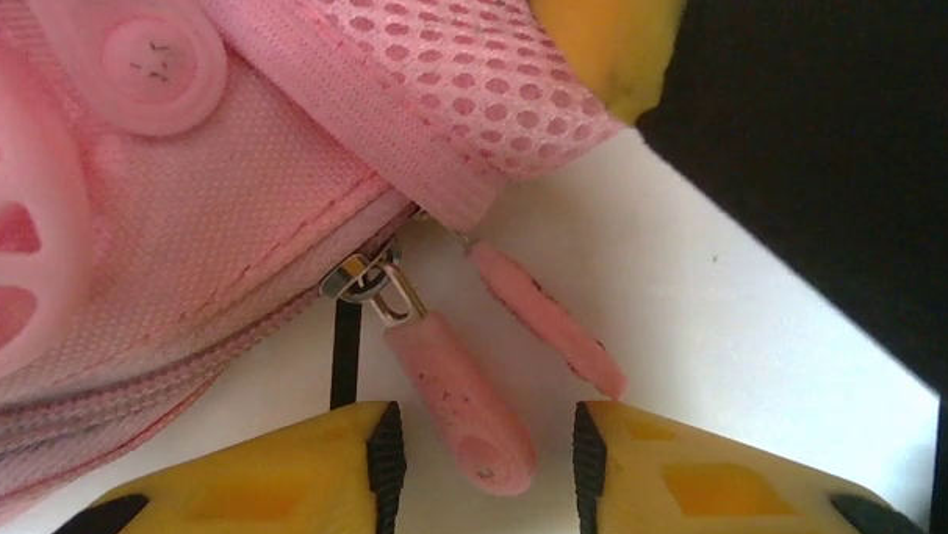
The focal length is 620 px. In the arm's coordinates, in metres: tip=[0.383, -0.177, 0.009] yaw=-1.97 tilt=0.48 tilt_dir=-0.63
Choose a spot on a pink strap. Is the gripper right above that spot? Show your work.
Pink strap: at (488, 439)
Where the gripper would land: (486, 429)
Offset right in the picture ≈ 0.000 m
Offset up in the picture ≈ 0.001 m
Picture right, in the arm's axes = (cos(yaw), sin(yaw)) = (cos(-1.97), sin(-1.97)) = (-0.389, -0.921)
Picture up, in the arm's axes = (-sin(yaw), cos(yaw)) = (0.921, -0.389)
Move = offset right × picture right + offset up × picture up = 0.000 × (-0.389, -0.921) + 0.001 × (0.921, -0.389) = (0.001, 0.000) m
Goal = tip + move = (0.383, -0.177) + (0.001, 0.000) = (0.384, -0.177) m
Length of the move = √(0.001² + 0.000²) = 0.001 m
Lined up (within 0.02 m)? 0.001 < 0.02, so yes
